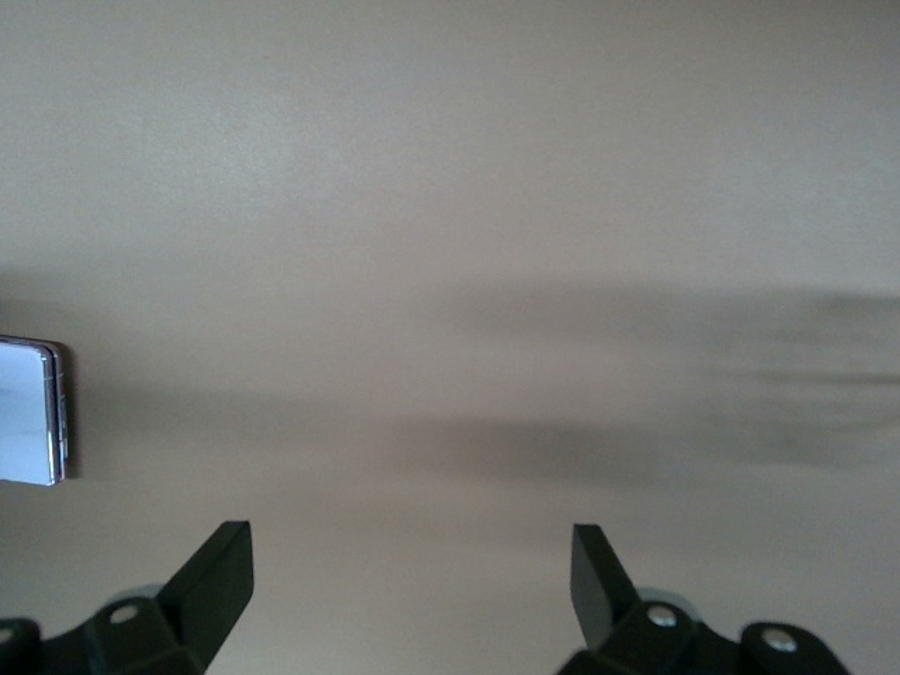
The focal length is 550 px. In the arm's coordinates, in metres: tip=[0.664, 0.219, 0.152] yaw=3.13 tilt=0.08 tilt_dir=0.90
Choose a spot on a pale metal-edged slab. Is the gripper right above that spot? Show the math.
Pale metal-edged slab: at (27, 411)
Going straight down, the gripper lands at: (444, 395)
Offset right in the picture ≈ -0.238 m
Offset up in the picture ≈ -0.004 m
Picture right, in the arm's axes = (cos(yaw), sin(yaw)) = (cos(3.13), sin(3.13)) = (-1.000, 0.012)
Picture up, in the arm's axes = (-sin(yaw), cos(yaw)) = (-0.012, -1.000)
Move = offset right * picture right + offset up * picture up = -0.238 * (-1.000, 0.012) + (-0.004) * (-0.012, -1.000) = (0.238, 0.001) m
Goal = tip + move = (0.664, 0.219) + (0.238, 0.001) = (0.902, 0.220) m
Distance to move = sqrt(0.238^2 + 0.001^2) = 0.238 m
Lined up (within 0.02 m)? 0.238 >= 0.02, so no
